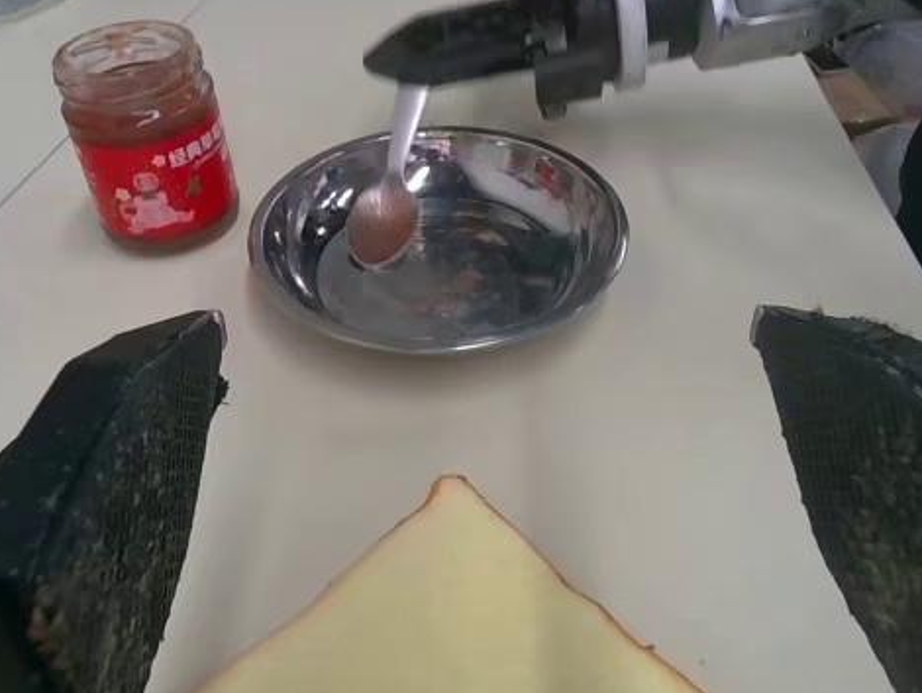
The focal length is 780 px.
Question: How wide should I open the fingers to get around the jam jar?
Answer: Approximately 5.5cm

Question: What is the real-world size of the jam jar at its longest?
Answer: Approximately 8.7cm

